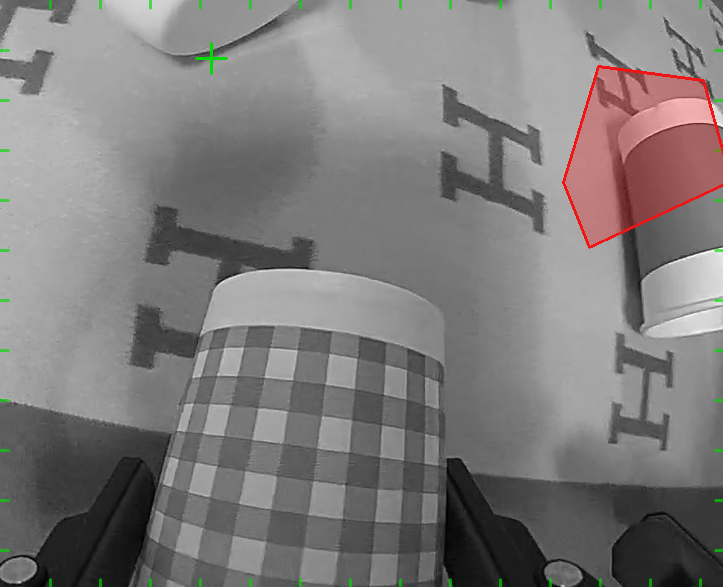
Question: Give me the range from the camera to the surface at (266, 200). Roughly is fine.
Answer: 145 mm

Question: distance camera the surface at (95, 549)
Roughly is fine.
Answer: 73 mm

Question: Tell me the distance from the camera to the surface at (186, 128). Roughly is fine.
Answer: 140 mm

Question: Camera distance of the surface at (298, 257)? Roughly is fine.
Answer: 147 mm

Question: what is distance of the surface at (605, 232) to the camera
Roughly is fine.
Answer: 200 mm

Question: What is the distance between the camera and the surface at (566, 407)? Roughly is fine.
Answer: 178 mm

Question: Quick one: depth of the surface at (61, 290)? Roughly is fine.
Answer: 120 mm

